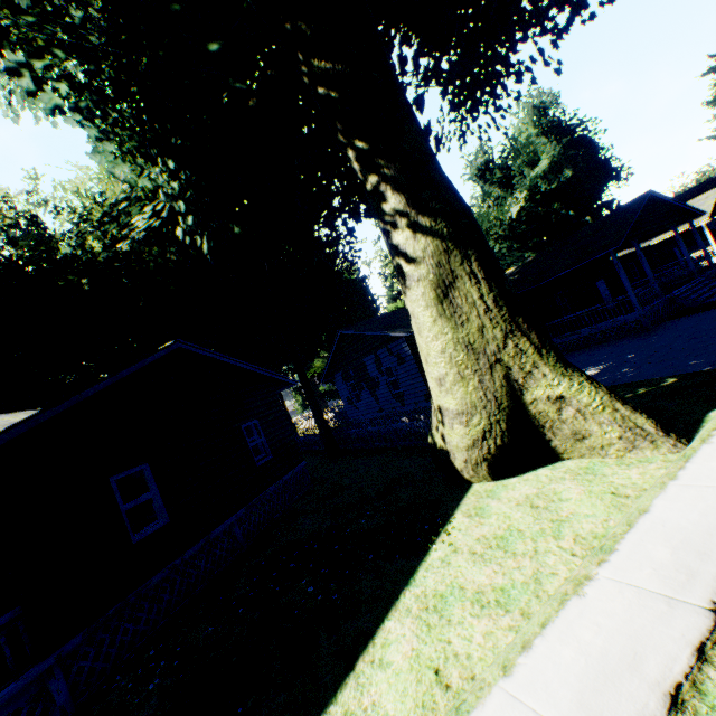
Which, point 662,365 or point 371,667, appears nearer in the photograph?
point 371,667

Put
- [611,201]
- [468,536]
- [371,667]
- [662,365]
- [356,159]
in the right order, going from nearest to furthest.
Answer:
[371,667], [468,536], [356,159], [662,365], [611,201]

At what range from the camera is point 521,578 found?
485 centimetres

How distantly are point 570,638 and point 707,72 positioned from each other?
36.4 meters

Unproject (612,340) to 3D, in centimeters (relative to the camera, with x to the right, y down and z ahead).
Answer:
(1359, -93, 1911)

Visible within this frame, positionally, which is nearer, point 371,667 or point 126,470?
point 371,667

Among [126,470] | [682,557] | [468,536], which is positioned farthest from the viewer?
[126,470]

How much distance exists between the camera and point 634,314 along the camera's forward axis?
17.7 metres

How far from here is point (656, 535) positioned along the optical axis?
14.7 ft

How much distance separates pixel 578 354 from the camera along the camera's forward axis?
19469mm

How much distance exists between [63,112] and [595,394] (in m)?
18.0

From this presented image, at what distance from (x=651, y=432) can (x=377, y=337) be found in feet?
45.4

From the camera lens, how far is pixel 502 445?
26.5 ft

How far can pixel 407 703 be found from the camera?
378cm

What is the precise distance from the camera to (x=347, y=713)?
13.0ft

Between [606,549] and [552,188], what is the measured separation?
51.6 meters

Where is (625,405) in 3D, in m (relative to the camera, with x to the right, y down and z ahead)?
(5.17, 0.92, 6.91)

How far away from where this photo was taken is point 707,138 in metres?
24.4

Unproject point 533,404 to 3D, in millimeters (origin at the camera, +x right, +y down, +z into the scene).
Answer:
(3863, 1024, 7898)

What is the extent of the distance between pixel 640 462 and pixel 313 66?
11.6m

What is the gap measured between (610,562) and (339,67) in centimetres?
1117

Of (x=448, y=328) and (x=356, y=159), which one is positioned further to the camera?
(x=356, y=159)

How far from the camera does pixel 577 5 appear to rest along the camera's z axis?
1444cm
